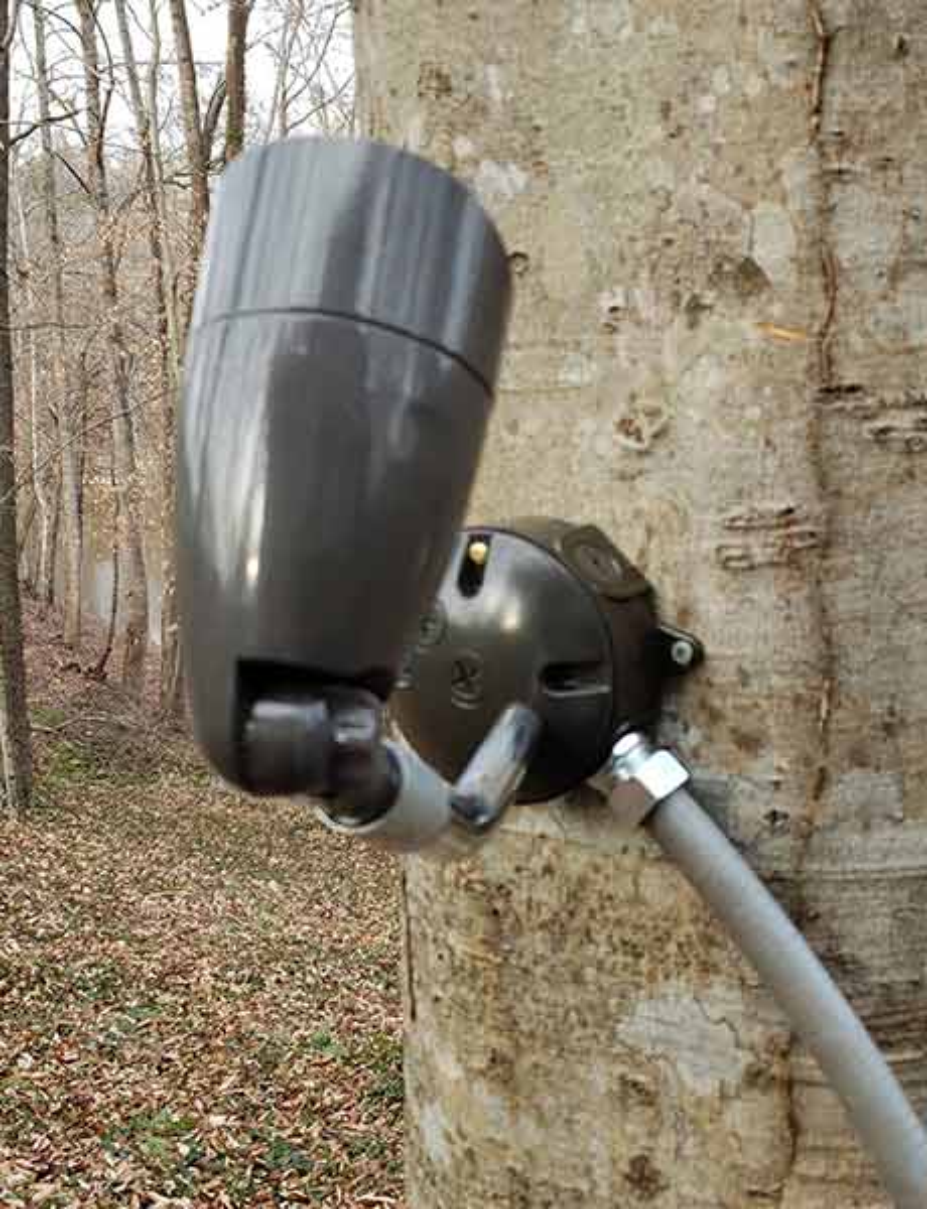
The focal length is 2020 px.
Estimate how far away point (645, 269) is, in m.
0.714
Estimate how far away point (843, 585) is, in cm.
70.9
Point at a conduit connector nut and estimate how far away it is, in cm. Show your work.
Location: (639, 778)
Edges: (619, 821), (661, 748)
Size in pixels = √((661 − 619)² + (821 − 748)²) = 84 px
True size ≈ 2.9 cm
Distance = focal length × true size ÷ size in pixels = 2020 × 2.9 ÷ 84 = 69.7 cm
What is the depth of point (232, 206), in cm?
61.0
